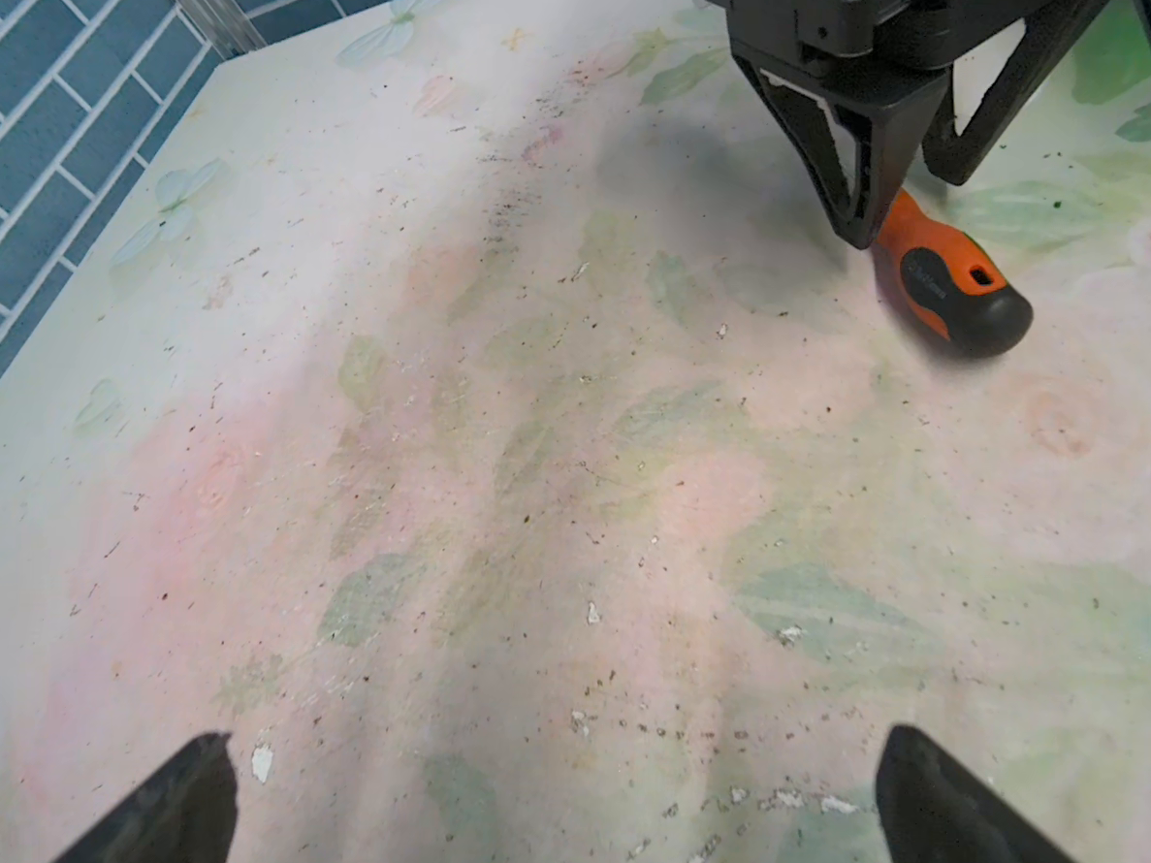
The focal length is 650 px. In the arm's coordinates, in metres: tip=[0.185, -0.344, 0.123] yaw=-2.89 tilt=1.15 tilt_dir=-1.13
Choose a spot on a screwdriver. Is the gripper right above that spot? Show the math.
Screwdriver: pixel (958, 292)
Going straight down, the gripper lands at: (708, 816)
Gap right in the picture ≈ 0.103 m
Gap up in the picture ≈ 0.124 m
Picture right, in the arm's axes = (cos(yaw), sin(yaw)) = (cos(-2.89), sin(-2.89)) = (-0.969, -0.249)
Picture up, in the arm's axes = (-sin(yaw), cos(yaw)) = (0.249, -0.969)
Move = gap right · picture right + gap up · picture up = 0.103 · (-0.969, -0.249) + 0.124 · (0.249, -0.969) = (-0.069, -0.146) m
New position = tip + move = (0.185, -0.344) + (-0.069, -0.146) = (0.116, -0.490) m
Length of the move = √((-0.069)² + (-0.146)²) = 0.161 m
Lined up (within 0.02 m)? 0.161 ≥ 0.02, so no
